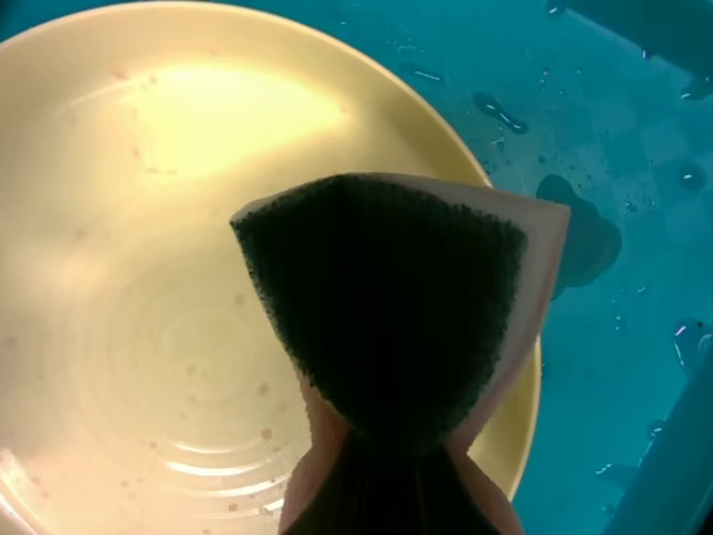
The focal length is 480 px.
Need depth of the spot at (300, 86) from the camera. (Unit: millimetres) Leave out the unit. 139
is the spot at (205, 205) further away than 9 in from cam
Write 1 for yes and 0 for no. 0
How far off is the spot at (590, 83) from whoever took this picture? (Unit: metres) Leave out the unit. 0.136
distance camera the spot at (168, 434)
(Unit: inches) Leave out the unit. 5.9
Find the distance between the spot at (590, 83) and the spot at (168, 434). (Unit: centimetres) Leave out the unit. 16.4
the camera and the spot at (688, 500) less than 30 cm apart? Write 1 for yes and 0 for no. 1
